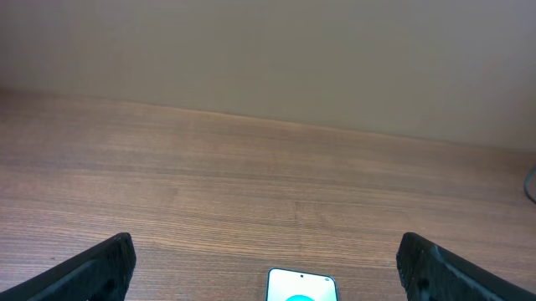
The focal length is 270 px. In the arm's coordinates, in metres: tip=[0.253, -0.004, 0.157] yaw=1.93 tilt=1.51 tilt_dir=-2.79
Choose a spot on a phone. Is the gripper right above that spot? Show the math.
Phone: pixel (293, 285)
Spot straight below the gripper: below the picture
Gap right in the picture ≈ 0.050 m
Gap up in the picture ≈ 0.097 m
Picture right, in the arm's axes = (cos(yaw), sin(yaw)) = (cos(1.93), sin(1.93)) = (-0.352, 0.936)
Picture up, in the arm's axes = (-sin(yaw), cos(yaw)) = (-0.936, -0.352)
Move = gap right * picture right + gap up * picture up = 0.050 * (-0.352, 0.936) + 0.097 * (-0.936, -0.352) = (-0.108, 0.013) m
Target = tip + move = (0.253, -0.004) + (-0.108, 0.013) = (0.145, 0.009) m
Distance to move = sqrt((-0.108)^2 + 0.013^2) = 0.109 m
Lined up (within 0.02 m)? 0.109 >= 0.02, so no
